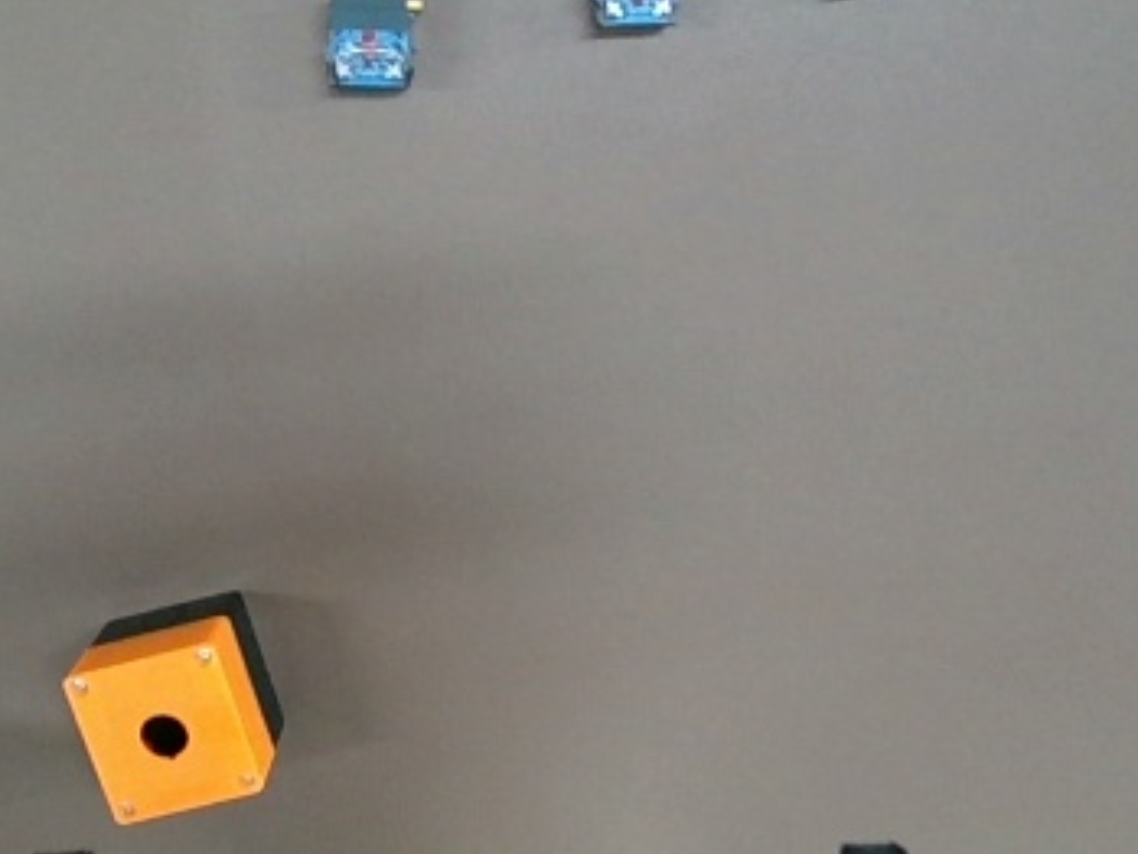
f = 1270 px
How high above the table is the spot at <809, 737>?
0 millimeters
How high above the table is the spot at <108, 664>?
57 millimeters
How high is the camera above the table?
584 millimeters
